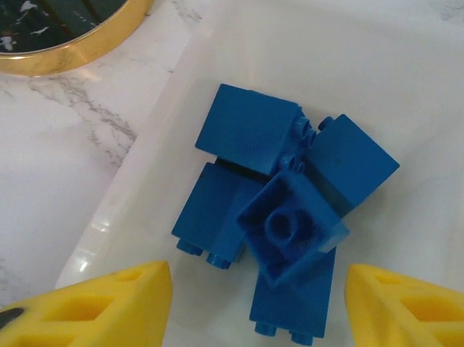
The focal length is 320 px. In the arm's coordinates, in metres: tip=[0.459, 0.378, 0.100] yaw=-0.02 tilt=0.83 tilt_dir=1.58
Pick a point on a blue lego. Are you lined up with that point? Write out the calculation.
Blue lego: at (261, 132)
Spot straight below the gripper: (262, 282)
Error right in the picture: about 0.000 m
Error up in the picture: about 0.058 m
Picture right, in the arm's axes = (cos(yaw), sin(yaw)) = (cos(-0.02), sin(-0.02)) = (1.000, -0.020)
Picture up, in the arm's axes = (-sin(yaw), cos(yaw)) = (0.020, 1.000)
Move = error right * picture right + error up * picture up = 0.000 * (1.000, -0.020) + 0.058 * (0.020, 1.000) = (0.001, 0.058) m
Target = tip + move = (0.459, 0.378) + (0.001, 0.058) = (0.460, 0.436) m
Distance to move = sqrt(0.001^2 + 0.058^2) = 0.058 m
Lined up (within 0.02 m)? 0.058 >= 0.02, so no
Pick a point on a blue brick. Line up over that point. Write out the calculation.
Blue brick: at (347, 164)
Spot straight below the gripper: (262, 282)
Error right in the picture: about 0.041 m
Error up in the picture: about 0.053 m
Picture right, in the arm's axes = (cos(yaw), sin(yaw)) = (cos(-0.02), sin(-0.02)) = (1.000, -0.020)
Picture up, in the arm's axes = (-sin(yaw), cos(yaw)) = (0.020, 1.000)
Move = error right * picture right + error up * picture up = 0.041 * (1.000, -0.020) + 0.053 * (0.020, 1.000) = (0.042, 0.052) m
Target = tip + move = (0.459, 0.378) + (0.042, 0.052) = (0.501, 0.430) m
Distance to move = sqrt(0.042^2 + 0.052^2) = 0.067 m
Lined up before the move (within 0.02 m)? 0.067 >= 0.02, so no
